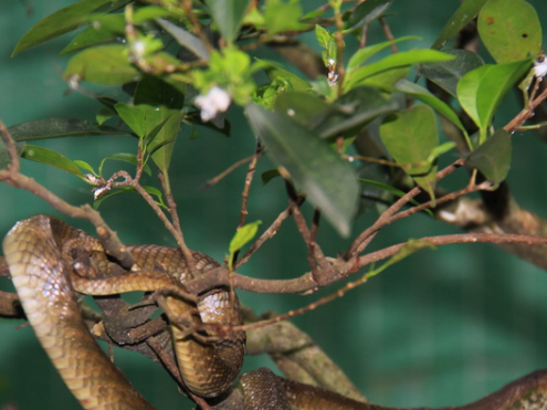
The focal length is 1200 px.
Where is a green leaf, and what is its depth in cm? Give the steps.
Location: (309, 166)
Endpoints: (253, 104), (354, 216)
Span in pixels = √((354 − 253)² + (216 − 104)²) = 151 px
Real span ≈ 9.5 cm
Distance from the camera = focal length × real span / span in pixels = 1200 × 9.5 / 151 = 75.5 cm
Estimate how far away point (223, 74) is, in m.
0.731
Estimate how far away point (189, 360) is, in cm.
100.0
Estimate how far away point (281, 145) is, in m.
0.761
